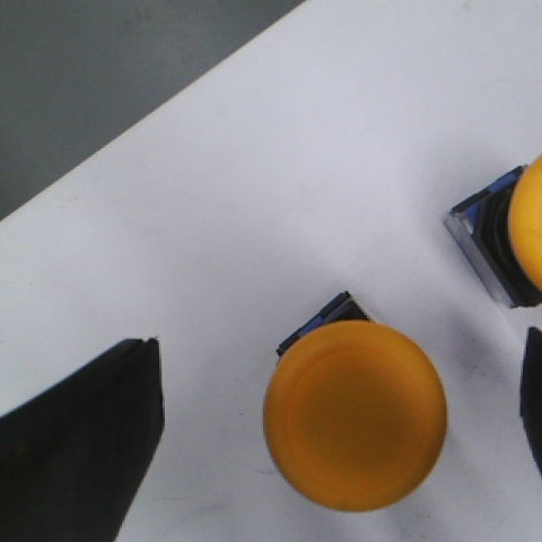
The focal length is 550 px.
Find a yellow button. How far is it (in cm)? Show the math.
Position in the image: (356, 414)
Endpoints: (355, 321), (355, 510)
Apparent span = 510 - 321 = 189 px
Real span ≈ 3.8 cm
Depth = focal length × real span / apparent span = 550 × 3.8 / 189 = 11.1 cm
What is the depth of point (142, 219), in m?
0.19
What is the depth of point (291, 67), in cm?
19.5
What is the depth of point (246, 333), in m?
0.19
